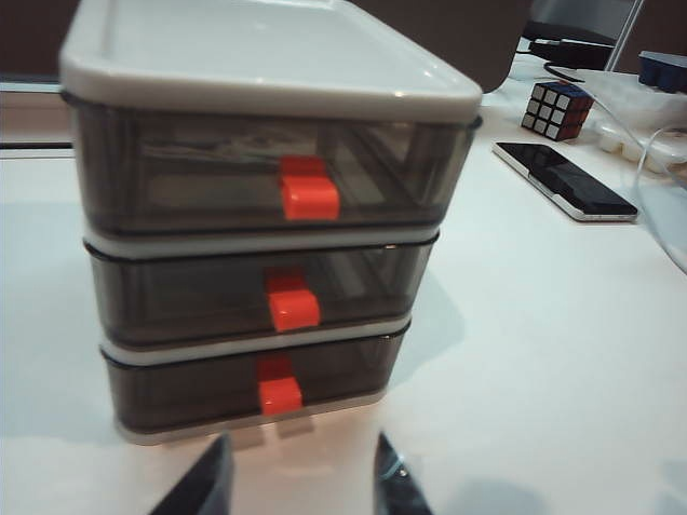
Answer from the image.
sensor-to-surface at (x=351, y=113) distance (millimeters):
157
Distance (the surface at (x=257, y=44), the surface at (x=649, y=480)) (millimeters):
268
the surface at (x=361, y=253) camera distance (millimeters):
193
lens-to-surface at (x=257, y=44) distance (millimeters):
183
distance the surface at (x=633, y=172) to the surface at (x=63, y=195) (millimeters):
619
farthest of the surface at (x=63, y=195) and the surface at (x=284, y=205):
surface at (x=63, y=195)
nearer to lens (the surface at (x=649, y=480) / the surface at (x=633, y=172)):
surface at (x=649, y=480)
real distance the surface at (x=361, y=253) to the surface at (x=284, y=205) (millimeters):
49
